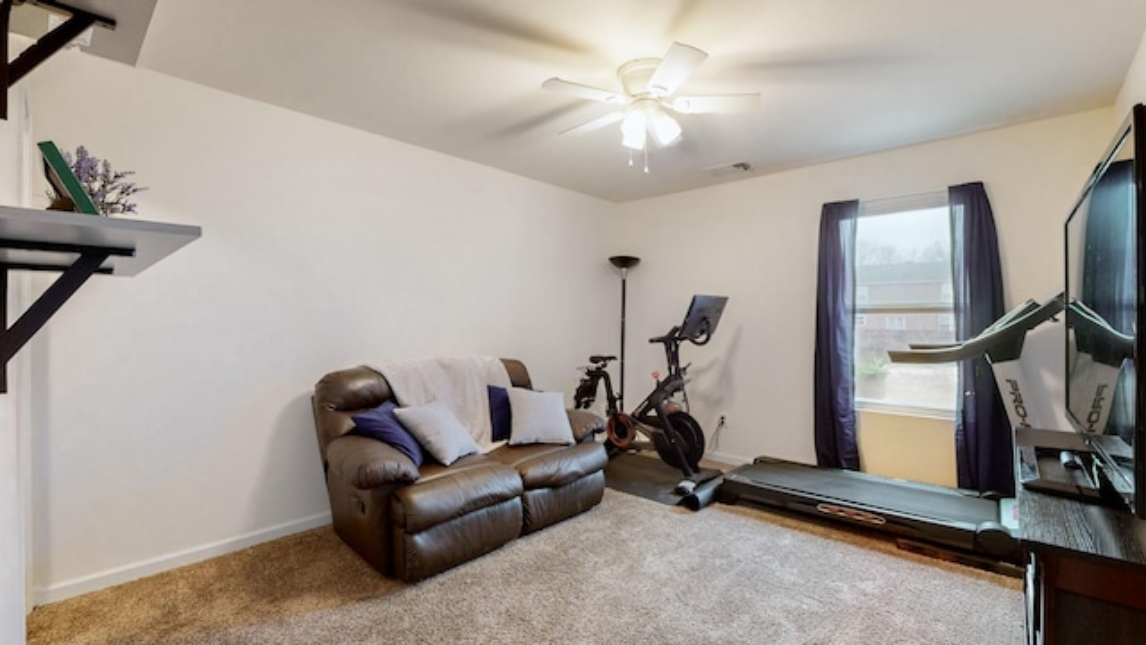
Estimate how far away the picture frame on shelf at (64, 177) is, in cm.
105.8
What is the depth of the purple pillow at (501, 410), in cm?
355.3
